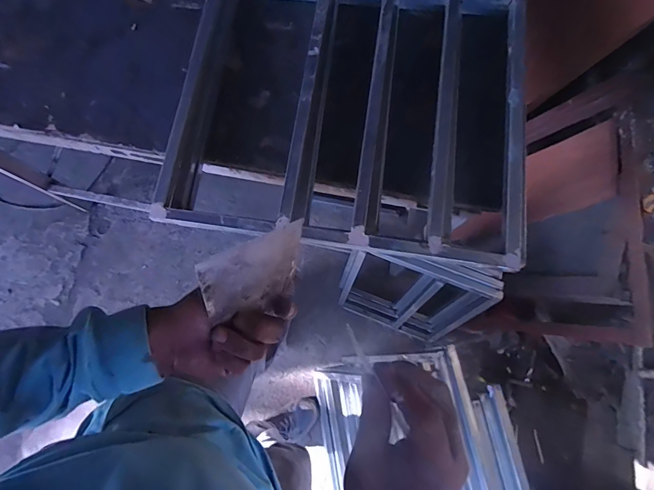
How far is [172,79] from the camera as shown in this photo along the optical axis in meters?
0.683

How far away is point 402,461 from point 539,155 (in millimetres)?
1151

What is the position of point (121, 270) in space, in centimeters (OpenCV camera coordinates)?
(-78.1, 9.3, 141.7)

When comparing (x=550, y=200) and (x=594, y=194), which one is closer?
(x=594, y=194)

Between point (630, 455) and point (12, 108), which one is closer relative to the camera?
point (12, 108)

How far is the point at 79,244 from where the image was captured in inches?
55.23

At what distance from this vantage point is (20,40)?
712mm

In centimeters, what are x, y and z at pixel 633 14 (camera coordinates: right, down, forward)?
(60.6, -46.0, 78.3)

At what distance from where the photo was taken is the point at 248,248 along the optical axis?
0.348 m

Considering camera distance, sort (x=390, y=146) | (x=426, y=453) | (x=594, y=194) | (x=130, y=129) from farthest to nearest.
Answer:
(x=594, y=194) → (x=390, y=146) → (x=130, y=129) → (x=426, y=453)

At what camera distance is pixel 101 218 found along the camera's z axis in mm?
1413

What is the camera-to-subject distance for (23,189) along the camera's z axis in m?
1.532

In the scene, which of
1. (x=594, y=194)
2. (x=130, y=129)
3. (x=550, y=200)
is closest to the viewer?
(x=130, y=129)

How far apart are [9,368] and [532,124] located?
1.271 metres

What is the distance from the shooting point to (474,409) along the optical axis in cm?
79.5

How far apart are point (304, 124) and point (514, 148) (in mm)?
330

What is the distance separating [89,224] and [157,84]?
962 mm

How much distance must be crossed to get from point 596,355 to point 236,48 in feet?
3.751

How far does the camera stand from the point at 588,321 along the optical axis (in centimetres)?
97.9

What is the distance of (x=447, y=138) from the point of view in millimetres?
615

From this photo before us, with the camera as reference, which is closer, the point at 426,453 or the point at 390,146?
the point at 426,453

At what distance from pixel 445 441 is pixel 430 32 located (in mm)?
752

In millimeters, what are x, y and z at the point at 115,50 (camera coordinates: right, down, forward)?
(-405, -372, 700)
